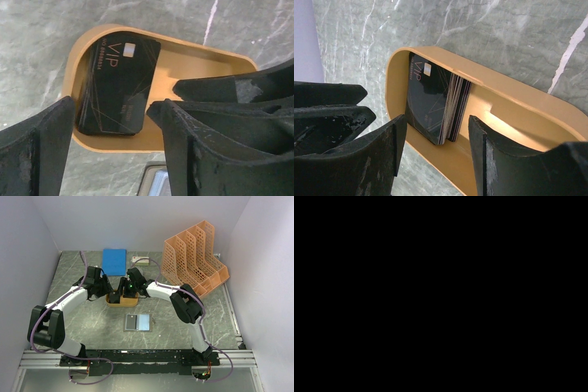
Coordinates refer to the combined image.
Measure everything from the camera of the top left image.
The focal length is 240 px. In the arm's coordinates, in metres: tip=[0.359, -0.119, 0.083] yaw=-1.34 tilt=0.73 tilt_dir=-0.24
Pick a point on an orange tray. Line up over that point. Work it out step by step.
Orange tray: pixel (195, 62)
Spot straight below the gripper: (97, 80)
Gap right in the picture ≈ 0.113 m
Gap up in the picture ≈ 0.001 m
Picture right, in the arm's axes = (cos(yaw), sin(yaw)) = (cos(-1.34), sin(-1.34)) = (0.229, -0.973)
Picture up, in the arm's axes = (-sin(yaw), cos(yaw)) = (0.973, 0.229)
Move = gap right * picture right + gap up * picture up = 0.113 * (0.229, -0.973) + 0.001 * (0.973, 0.229) = (0.027, -0.110) m
Target = tip + move = (0.359, -0.119) + (0.027, -0.110) = (0.386, -0.229) m
Length of the move = sqrt(0.027^2 + (-0.110)^2) = 0.113 m
Lined up to begin with (within 0.02 m)? 0.113 >= 0.02, so no
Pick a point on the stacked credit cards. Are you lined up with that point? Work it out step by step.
Stacked credit cards: pixel (117, 82)
Spot straight below the gripper: (97, 80)
Gap right in the picture ≈ 0.018 m
Gap up in the picture ≈ -0.003 m
Picture right, in the arm's axes = (cos(yaw), sin(yaw)) = (cos(-1.34), sin(-1.34)) = (0.229, -0.973)
Picture up, in the arm's axes = (-sin(yaw), cos(yaw)) = (0.973, 0.229)
Move = gap right * picture right + gap up * picture up = 0.018 * (0.229, -0.973) + (-0.003) * (0.973, 0.229) = (0.001, -0.018) m
Target = tip + move = (0.359, -0.119) + (0.001, -0.018) = (0.360, -0.137) m
Length of the move = sqrt(0.001^2 + (-0.018)^2) = 0.018 m
Lined up (within 0.02 m)? 0.018 < 0.02, so yes
